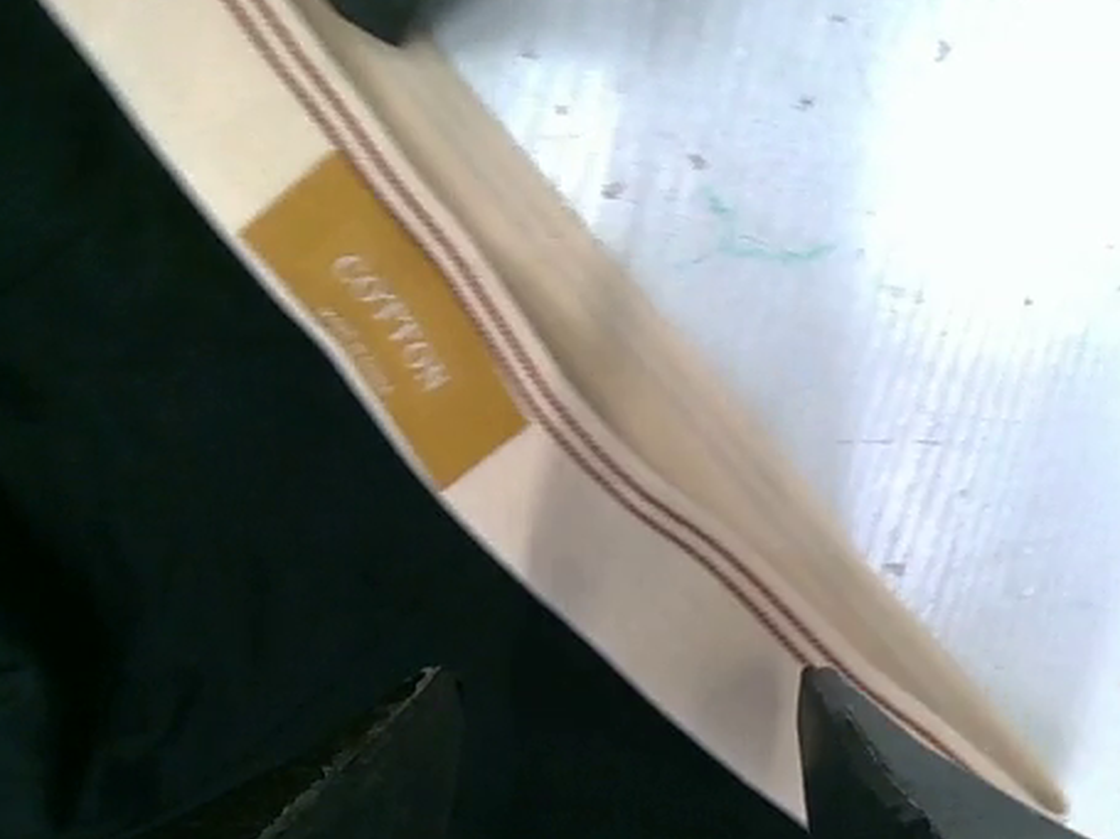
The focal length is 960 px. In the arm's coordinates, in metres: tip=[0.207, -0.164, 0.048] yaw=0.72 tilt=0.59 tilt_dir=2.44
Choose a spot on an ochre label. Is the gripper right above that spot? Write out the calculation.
Ochre label: at (370, 286)
Going straight down, the gripper lands at: (657, 604)
Error right in the picture: about -0.048 m
Error up in the picture: about 0.058 m
Picture right, in the arm's axes = (cos(yaw), sin(yaw)) = (cos(0.72), sin(0.72)) = (0.752, 0.659)
Picture up, in the arm's axes = (-sin(yaw), cos(yaw)) = (-0.659, 0.752)
Move = error right * picture right + error up * picture up = -0.048 * (0.752, 0.659) + 0.058 * (-0.659, 0.752) = (-0.074, 0.012) m
Target = tip + move = (0.207, -0.164) + (-0.074, 0.012) = (0.133, -0.152) m
Length of the move = sqrt((-0.074)^2 + 0.012^2) = 0.075 m
Lined up (within 0.02 m)? 0.075 >= 0.02, so no
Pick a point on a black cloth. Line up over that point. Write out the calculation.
Black cloth: at (163, 557)
Going straight down, the gripper lands at: (657, 604)
Error right in the picture: about -0.094 m
Error up in the picture: about 0.008 m
Picture right, in the arm's axes = (cos(yaw), sin(yaw)) = (cos(0.72), sin(0.72)) = (0.752, 0.659)
Picture up, in the arm's axes = (-sin(yaw), cos(yaw)) = (-0.659, 0.752)
Move = error right * picture right + error up * picture up = -0.094 * (0.752, 0.659) + 0.008 * (-0.659, 0.752) = (-0.076, -0.056) m
Target = tip + move = (0.207, -0.164) + (-0.076, -0.056) = (0.131, -0.220) m
Length of the move = sqrt((-0.076)^2 + (-0.056)^2) = 0.094 m
Lined up already (within 0.02 m)? 0.094 >= 0.02, so no
